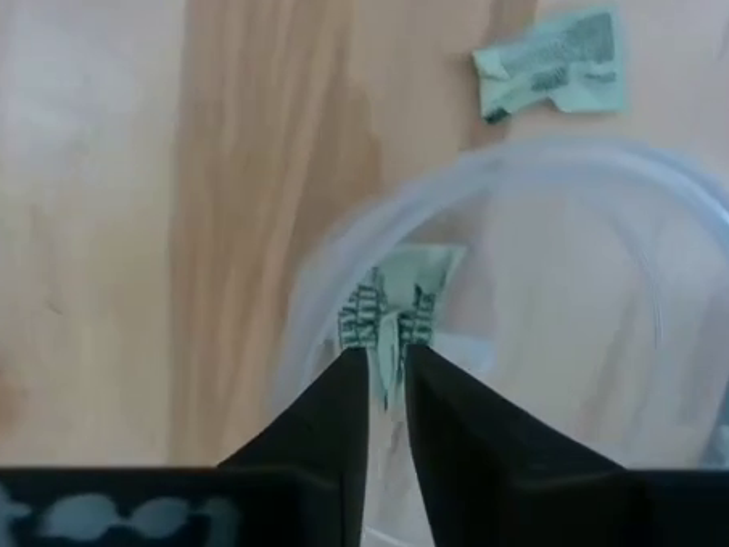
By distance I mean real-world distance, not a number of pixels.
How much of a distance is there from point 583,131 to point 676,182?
0.138 ft

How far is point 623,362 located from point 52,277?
0.647ft

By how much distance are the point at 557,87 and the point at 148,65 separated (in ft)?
0.408

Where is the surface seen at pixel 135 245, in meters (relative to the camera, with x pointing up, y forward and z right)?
(0.008, 0.150, -0.067)

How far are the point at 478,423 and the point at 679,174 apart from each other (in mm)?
160

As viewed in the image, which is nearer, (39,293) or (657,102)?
(39,293)

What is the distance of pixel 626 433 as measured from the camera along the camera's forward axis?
0.206m

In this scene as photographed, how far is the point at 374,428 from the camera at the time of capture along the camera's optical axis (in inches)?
7.12

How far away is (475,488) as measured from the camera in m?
0.067

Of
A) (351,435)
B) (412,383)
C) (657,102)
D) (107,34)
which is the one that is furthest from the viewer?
(657,102)

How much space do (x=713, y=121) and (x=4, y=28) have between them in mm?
224

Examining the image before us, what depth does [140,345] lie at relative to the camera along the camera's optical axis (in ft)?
0.514

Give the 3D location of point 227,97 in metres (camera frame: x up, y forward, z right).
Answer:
(0.050, 0.148, -0.039)

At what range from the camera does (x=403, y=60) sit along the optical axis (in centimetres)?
15.7

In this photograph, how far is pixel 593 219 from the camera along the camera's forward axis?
0.183 m

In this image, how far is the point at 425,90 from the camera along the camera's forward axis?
0.527ft

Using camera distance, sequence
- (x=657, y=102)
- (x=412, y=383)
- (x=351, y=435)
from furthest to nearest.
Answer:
(x=657, y=102) > (x=412, y=383) > (x=351, y=435)

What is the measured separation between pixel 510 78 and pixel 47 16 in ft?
0.436

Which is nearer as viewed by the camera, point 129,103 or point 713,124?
point 129,103

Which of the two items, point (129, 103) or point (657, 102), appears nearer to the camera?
point (129, 103)

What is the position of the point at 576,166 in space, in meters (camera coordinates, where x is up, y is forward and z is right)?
(0.036, 0.177, 0.071)

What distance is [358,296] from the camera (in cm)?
16.7

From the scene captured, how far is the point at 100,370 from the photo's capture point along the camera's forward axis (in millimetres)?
155
